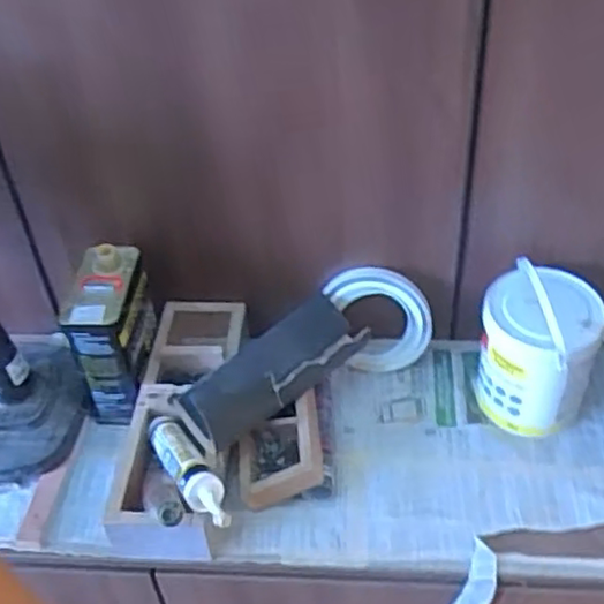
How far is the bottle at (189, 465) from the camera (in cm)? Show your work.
Opposite edges: (151, 421), (229, 525)
True span ≈ 17.6 cm
Span in pixels = √((229 − 151)² + (525 − 421)²) = 130 px
Focal length ≈ 780 px
Distance from the camera = focal length × true span ÷ span in pixels = 780 × 17.6 ÷ 130 = 105.6 cm
